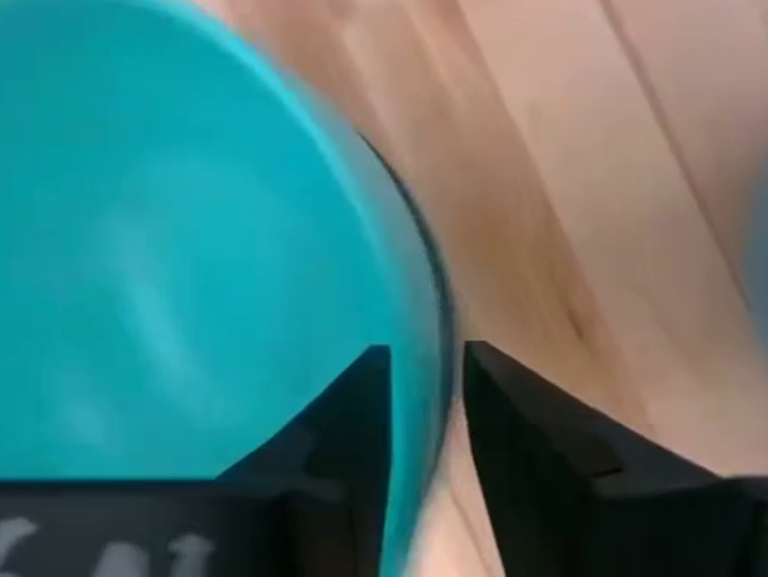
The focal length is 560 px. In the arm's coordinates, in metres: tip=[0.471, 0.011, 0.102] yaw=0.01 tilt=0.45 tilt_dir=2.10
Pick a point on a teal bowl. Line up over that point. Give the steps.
Teal bowl: pixel (129, 247)
Where the gripper would land: (465, 332)
Gap right in the image ≈ -0.089 m
Gap up in the image ≈ 0.028 m
Image right, in the arm's axes = (cos(yaw), sin(yaw)) = (cos(0.01), sin(0.01)) = (1.000, 0.010)
Image up, in the arm's axes = (-sin(yaw), cos(yaw)) = (-0.010, 1.000)
Move = gap right × image right + gap up × image up = -0.089 × (1.000, 0.010) + 0.028 × (-0.010, 1.000) = (-0.089, 0.027) m
New position = tip + move = (0.471, 0.011) + (-0.089, 0.027) = (0.382, 0.038) m
Distance to move = √((-0.089)² + 0.027²) = 0.093 m
Lined up before moving (within 0.02 m)? 0.093 ≥ 0.02, so no
